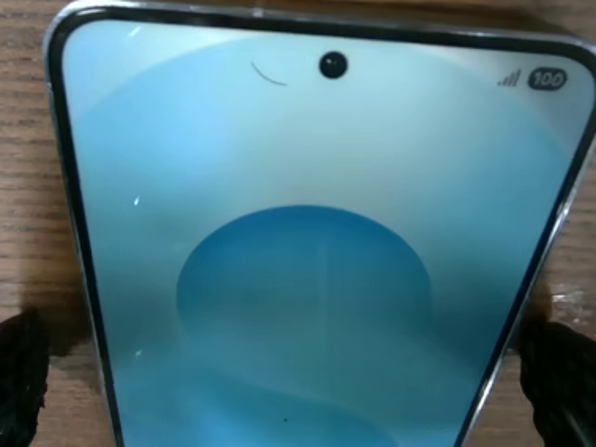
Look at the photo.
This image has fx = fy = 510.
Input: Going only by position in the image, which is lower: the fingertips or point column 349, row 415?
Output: point column 349, row 415
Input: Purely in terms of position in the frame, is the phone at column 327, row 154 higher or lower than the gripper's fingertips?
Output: higher
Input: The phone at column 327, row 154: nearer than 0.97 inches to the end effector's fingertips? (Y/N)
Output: N
